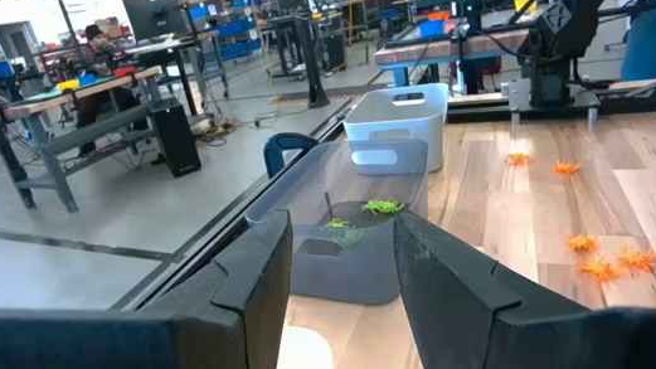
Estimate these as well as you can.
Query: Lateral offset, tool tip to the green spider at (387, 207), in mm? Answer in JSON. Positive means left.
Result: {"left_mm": -79}
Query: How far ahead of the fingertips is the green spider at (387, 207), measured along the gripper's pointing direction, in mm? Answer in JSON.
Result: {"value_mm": 339}
